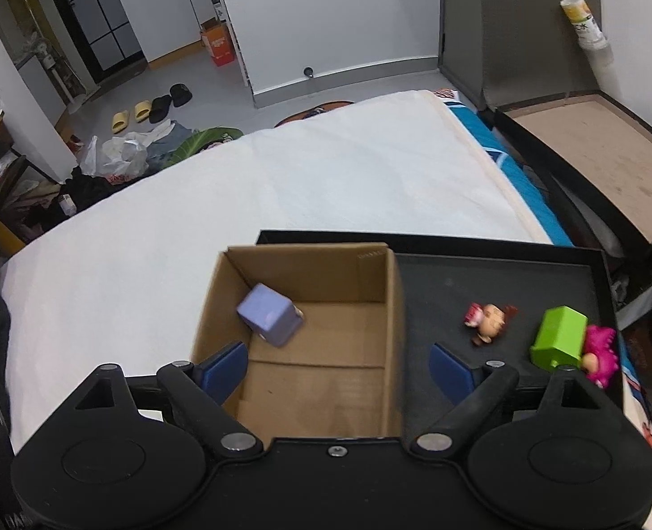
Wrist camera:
With point (286, 295) set to zero depth, point (364, 17) sits at 32 inches.
The straight-line distance between point (106, 246) and point (286, 295) is 14 inches.
In the real scene, point (364, 17) and point (348, 404) are separated by 58 inches, point to point.
Relative to the camera, point (211, 114) sits at a depth of 57 inches.
Between point (106, 246) and point (348, 404), the more distant from the lens is point (106, 246).
Of point (169, 525) and point (366, 18), the more distant from the viewpoint is point (366, 18).
The real-world distance between point (211, 114) and point (169, 525) is approximately 67 inches.
